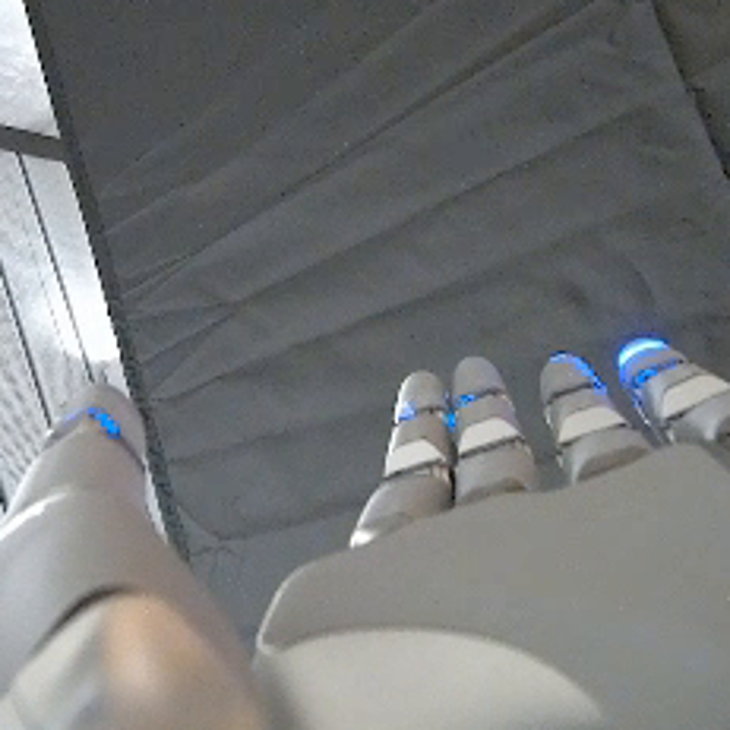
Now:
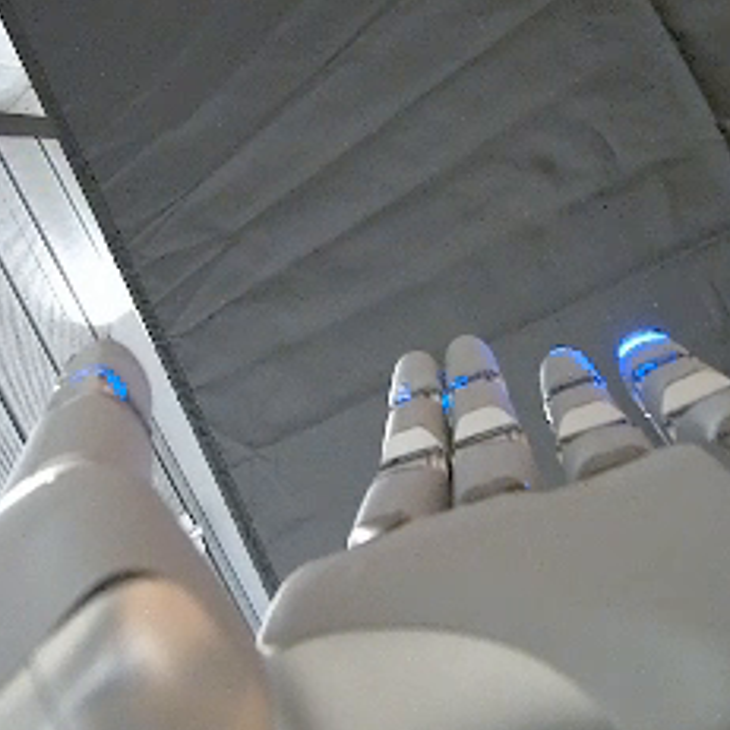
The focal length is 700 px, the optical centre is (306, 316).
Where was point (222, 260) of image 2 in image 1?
[218, 330]
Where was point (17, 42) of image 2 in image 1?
[47, 72]
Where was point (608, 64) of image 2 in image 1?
[657, 200]
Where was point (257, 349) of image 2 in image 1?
[241, 432]
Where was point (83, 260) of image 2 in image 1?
[87, 295]
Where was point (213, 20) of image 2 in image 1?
[245, 82]
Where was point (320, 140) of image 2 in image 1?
[338, 224]
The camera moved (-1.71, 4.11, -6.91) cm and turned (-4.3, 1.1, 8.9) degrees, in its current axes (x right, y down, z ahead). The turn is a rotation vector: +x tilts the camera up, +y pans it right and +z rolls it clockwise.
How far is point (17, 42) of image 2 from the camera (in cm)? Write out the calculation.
Match in image 1: (47, 72)
Lens distortion: small, but non-square pixels can throw off triangulation
Depth: about 115.3 cm
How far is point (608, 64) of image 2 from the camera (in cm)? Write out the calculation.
Match in image 1: (657, 200)
Lens distortion: small, but non-square pixels can throw off triangulation
Depth: about 74.2 cm
